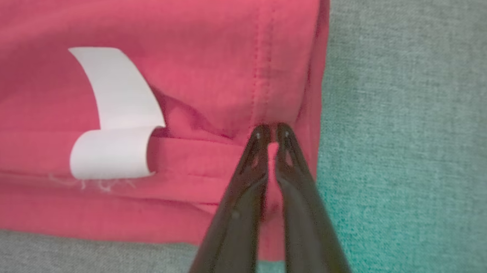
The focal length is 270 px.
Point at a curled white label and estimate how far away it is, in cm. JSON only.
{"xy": [109, 111], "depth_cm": 10.3}
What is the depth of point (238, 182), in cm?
7.5
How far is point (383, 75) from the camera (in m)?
0.109
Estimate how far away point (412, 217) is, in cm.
10.3
